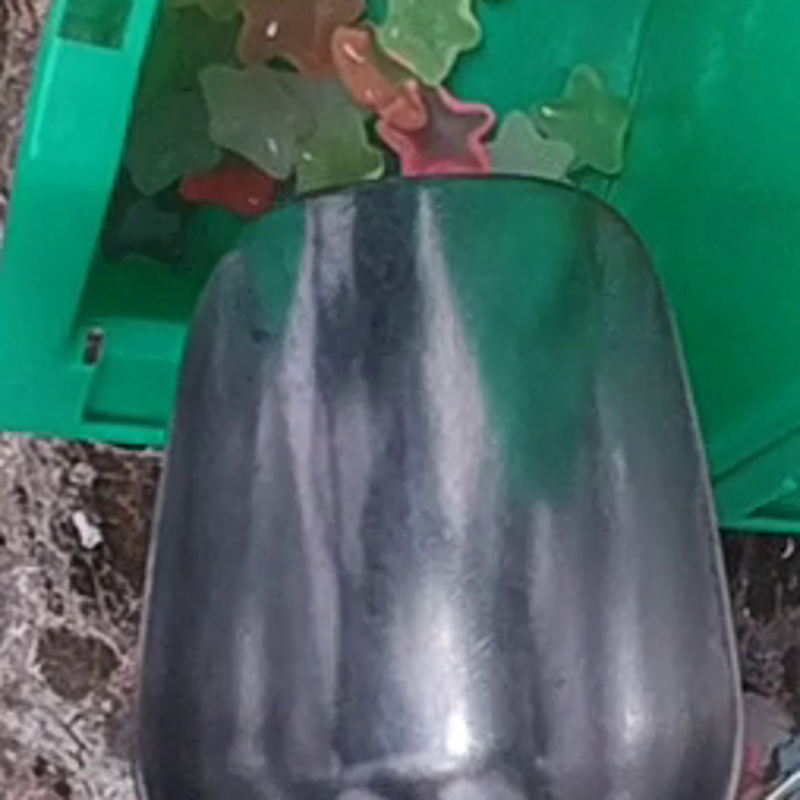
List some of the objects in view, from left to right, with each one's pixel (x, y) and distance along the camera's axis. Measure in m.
star-shaped gummy candy: [262, 118]; 0.167 m
star-shaped gummy candy: [335, 152]; 0.173 m
star-shaped gummy candy: [366, 77]; 0.172 m
star-shaped gummy candy: [451, 143]; 0.183 m
star-shaped gummy candy: [518, 149]; 0.189 m
star-shaped gummy candy: [587, 118]; 0.194 m

